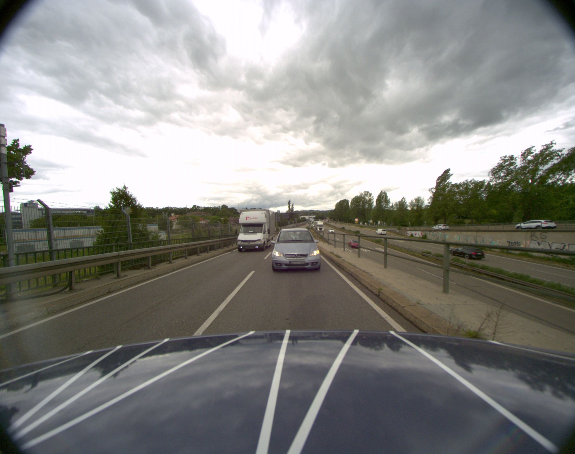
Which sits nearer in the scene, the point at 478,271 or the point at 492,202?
the point at 478,271

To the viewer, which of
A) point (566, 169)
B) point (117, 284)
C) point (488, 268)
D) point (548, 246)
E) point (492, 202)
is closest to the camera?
point (117, 284)

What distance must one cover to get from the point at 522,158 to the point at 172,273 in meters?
68.7

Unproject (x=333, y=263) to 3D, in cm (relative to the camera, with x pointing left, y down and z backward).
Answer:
(-199, 150, -895)

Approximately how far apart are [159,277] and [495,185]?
2615 inches

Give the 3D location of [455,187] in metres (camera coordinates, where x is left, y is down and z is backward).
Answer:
(-43.73, -10.90, -52.73)

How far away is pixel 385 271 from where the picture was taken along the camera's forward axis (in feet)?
20.7

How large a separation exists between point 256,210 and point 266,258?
5.75 meters

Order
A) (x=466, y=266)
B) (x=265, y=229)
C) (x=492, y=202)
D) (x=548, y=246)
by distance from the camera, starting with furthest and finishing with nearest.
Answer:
(x=492, y=202) > (x=548, y=246) > (x=466, y=266) > (x=265, y=229)

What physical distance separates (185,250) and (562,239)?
42823 mm

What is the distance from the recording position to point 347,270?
281 inches

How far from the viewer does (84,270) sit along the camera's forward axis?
16.6 ft

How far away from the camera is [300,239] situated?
350 inches

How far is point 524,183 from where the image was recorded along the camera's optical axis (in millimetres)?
39236

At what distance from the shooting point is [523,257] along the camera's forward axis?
29265mm

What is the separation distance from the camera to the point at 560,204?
33122 millimetres

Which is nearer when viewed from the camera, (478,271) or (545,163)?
(478,271)

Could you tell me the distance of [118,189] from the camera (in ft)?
34.4

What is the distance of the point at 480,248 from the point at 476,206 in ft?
49.4

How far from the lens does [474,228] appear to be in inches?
1798

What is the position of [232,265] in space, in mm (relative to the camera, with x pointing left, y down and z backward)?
(2693, 1731, -9609)

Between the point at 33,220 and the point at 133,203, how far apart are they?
6.50 m

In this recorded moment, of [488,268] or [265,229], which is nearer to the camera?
[265,229]
